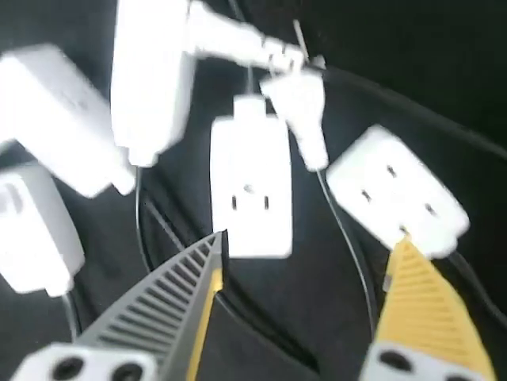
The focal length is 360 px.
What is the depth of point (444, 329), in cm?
7.7
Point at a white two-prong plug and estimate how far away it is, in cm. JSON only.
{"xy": [306, 104], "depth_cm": 12.8}
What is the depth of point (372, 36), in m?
0.129
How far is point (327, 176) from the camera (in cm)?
14.4
